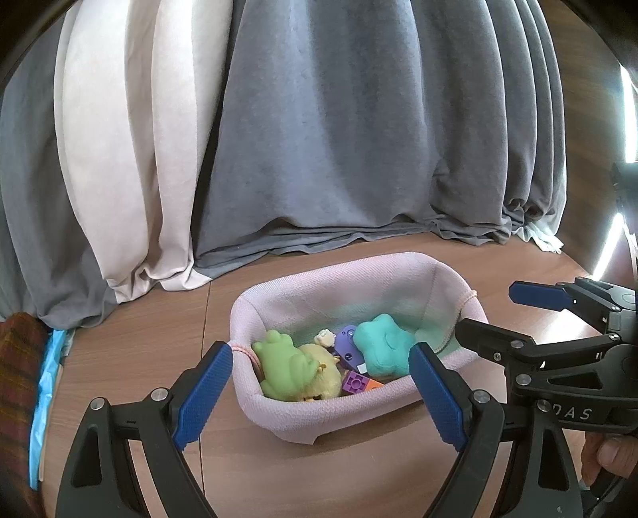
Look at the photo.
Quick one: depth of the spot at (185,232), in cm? About 38.1 cm from the camera.
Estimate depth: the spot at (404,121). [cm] I'd estimate 34.8 cm.
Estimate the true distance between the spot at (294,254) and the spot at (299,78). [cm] About 33.9 cm apart.
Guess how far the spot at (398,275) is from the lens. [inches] The depth is 10.3 in.
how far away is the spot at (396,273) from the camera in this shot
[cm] Looks like 26.1 cm.
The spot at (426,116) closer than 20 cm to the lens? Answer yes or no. No.
